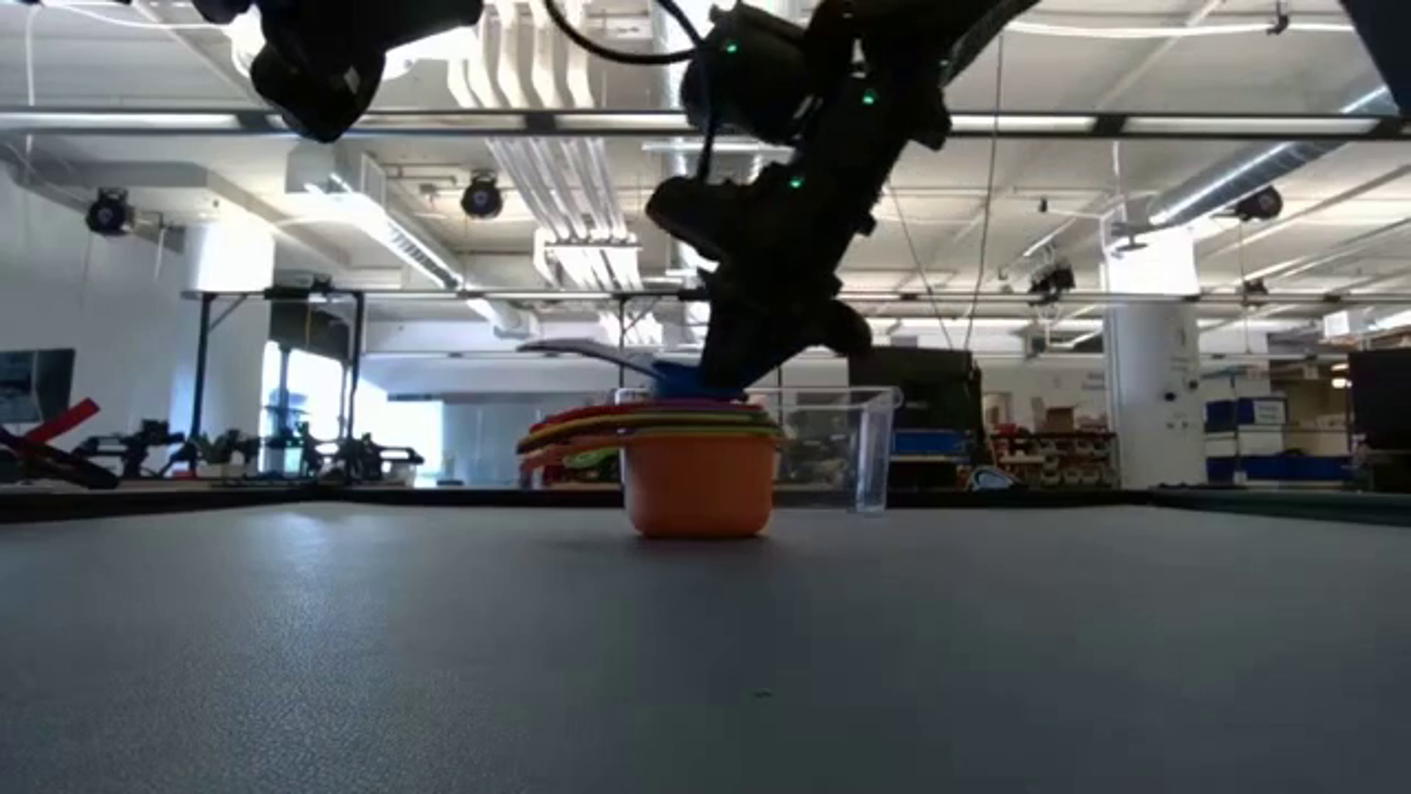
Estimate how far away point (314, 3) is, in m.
0.291
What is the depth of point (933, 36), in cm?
39.9
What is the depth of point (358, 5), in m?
0.289
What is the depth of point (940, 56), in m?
0.417
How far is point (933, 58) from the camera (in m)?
0.418
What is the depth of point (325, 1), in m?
0.291
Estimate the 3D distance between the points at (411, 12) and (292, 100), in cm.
7.8
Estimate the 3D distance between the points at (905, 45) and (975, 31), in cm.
4.0
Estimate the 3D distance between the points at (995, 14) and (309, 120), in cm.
36.7
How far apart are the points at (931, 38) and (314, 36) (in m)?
0.309
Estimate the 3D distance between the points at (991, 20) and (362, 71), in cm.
34.4
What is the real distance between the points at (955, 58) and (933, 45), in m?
0.027
